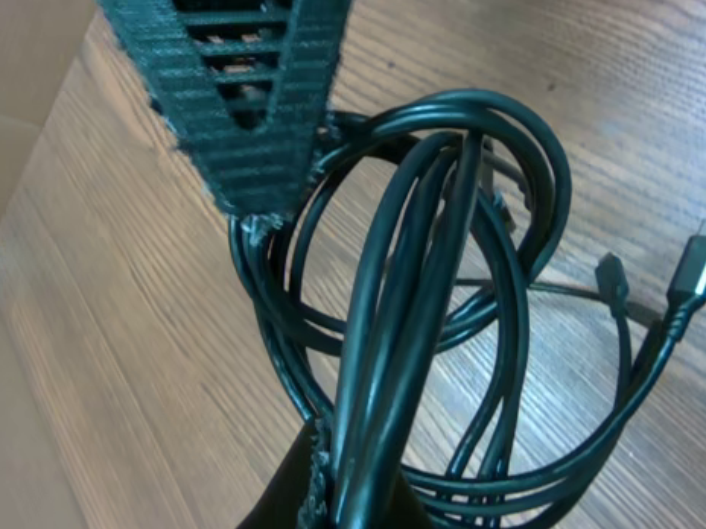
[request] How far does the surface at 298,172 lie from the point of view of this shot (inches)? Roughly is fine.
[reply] That's 4 in.
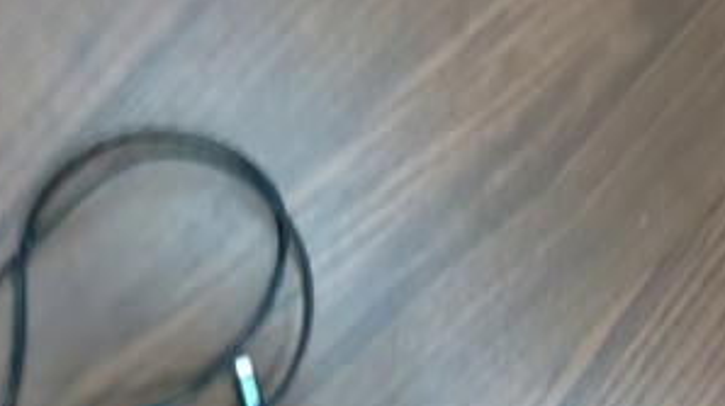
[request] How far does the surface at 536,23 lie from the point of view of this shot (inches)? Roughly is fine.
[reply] That's 17 in.
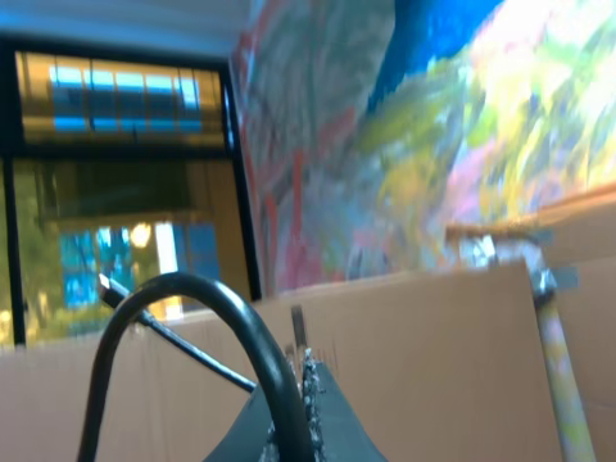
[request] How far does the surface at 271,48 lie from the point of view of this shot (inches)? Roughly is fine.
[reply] That's 88 in.
